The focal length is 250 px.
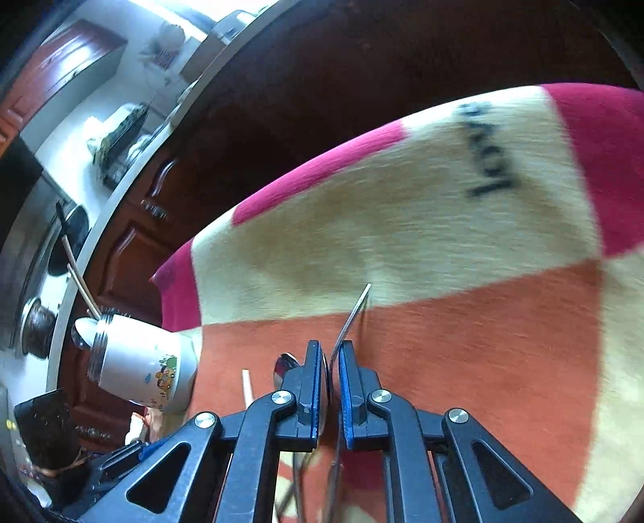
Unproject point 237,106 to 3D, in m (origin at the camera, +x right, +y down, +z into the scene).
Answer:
(-0.309, -0.640, 0.677)

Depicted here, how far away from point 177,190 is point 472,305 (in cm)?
103.1

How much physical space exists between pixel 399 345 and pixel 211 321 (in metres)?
0.208

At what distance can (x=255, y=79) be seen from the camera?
569mm

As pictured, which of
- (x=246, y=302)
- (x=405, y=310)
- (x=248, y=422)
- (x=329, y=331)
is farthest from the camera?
(x=246, y=302)

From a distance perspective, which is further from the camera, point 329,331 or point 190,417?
point 190,417

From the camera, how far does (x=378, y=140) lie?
12.0 cm

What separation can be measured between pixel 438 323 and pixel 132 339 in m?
0.278

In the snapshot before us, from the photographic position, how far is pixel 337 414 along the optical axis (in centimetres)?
12.5

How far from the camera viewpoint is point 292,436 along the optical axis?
66 millimetres

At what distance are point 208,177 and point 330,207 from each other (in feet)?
3.323

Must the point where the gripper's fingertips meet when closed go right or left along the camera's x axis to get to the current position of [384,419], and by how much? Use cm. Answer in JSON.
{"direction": "right", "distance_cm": 1.9}

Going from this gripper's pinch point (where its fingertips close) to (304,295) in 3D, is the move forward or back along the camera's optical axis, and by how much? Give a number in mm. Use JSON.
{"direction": "forward", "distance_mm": 44}

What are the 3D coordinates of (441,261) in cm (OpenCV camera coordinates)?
(5.7, -1.2, 11.1)

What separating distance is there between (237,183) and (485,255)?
1159 millimetres

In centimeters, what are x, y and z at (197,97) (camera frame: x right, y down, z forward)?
(-46.2, -68.6, 62.0)

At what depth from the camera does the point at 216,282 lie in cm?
23.9

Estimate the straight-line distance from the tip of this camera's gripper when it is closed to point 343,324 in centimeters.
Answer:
2.6

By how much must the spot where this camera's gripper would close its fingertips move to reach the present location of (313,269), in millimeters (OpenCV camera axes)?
(-8, -47, 36)

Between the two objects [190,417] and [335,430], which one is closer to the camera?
[335,430]

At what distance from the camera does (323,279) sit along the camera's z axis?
161mm

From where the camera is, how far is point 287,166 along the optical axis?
962 millimetres

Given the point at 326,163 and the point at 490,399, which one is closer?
the point at 490,399

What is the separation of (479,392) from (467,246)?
6.7cm

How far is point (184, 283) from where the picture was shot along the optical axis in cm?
29.0

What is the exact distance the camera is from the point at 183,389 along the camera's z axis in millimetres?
231

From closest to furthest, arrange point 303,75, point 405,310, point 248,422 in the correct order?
point 248,422 → point 405,310 → point 303,75
